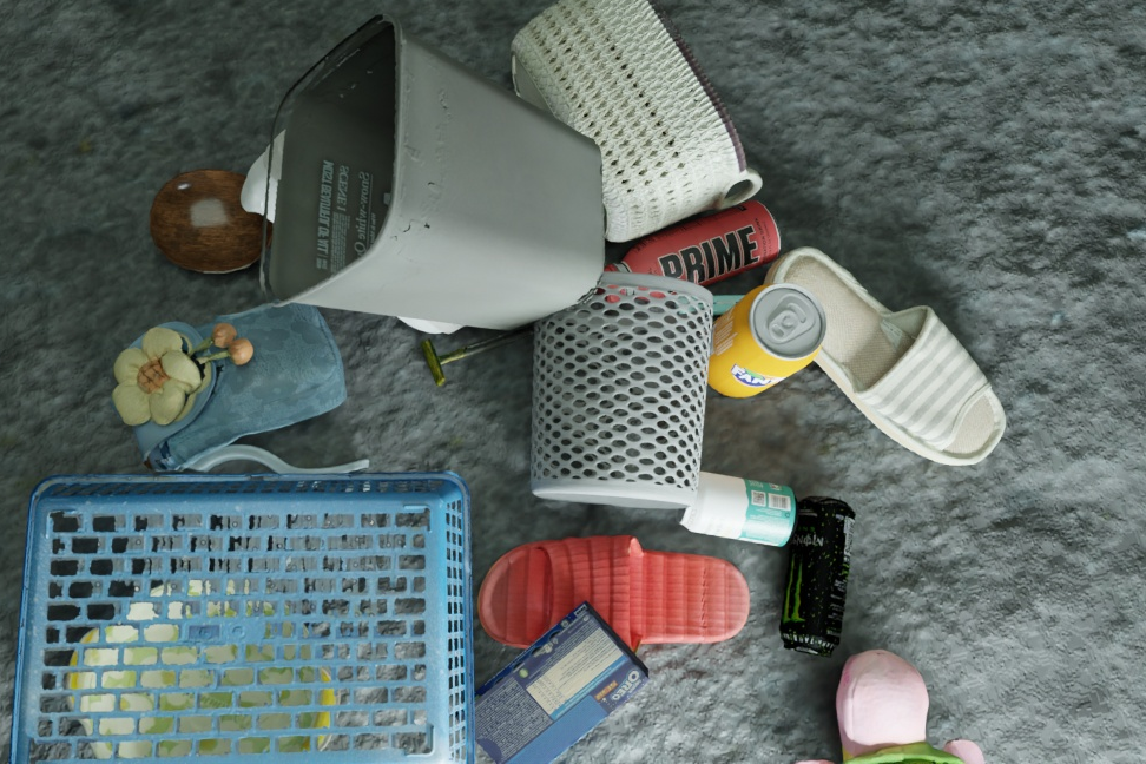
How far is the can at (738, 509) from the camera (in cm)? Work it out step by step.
Edge pixels: (686, 507), (794, 525)
Real size parallel to the image plane ≈ 9.9 cm
Size in pixels = √((794 − 686)² + (525 − 507)²) = 109 px
Focal length ≈ 1080 px
Distance = focal length × real size ÷ size in pixels = 1080 × 9.9 ÷ 109 = 98.1 cm
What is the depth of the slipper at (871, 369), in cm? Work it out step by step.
Edge pixels: (794, 249), (985, 458)
Real size parallel to the image plane ≈ 26.7 cm
Size in pixels = √((985 − 794)² + (458 − 249)²) = 283 px
Distance = focal length × real size ÷ size in pixels = 1080 × 26.7 ÷ 283 = 101.9 cm
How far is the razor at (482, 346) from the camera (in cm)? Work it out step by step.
Edge pixels: (420, 345), (531, 330)
Real size parallel to the image plane ≈ 10.5 cm
Size in pixels = √((531 − 420)² + (345 − 330)²) = 112 px
Distance = focal length × real size ÷ size in pixels = 1080 × 10.5 ÷ 112 = 101.2 cm
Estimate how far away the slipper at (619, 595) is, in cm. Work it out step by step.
Edge pixels: (479, 591), (748, 591)
Real size parallel to the image plane ≈ 23.6 cm
Size in pixels = 748 − 479 = 269 px
Distance = focal length × real size ÷ size in pixels = 1080 × 23.6 ÷ 269 = 94.8 cm
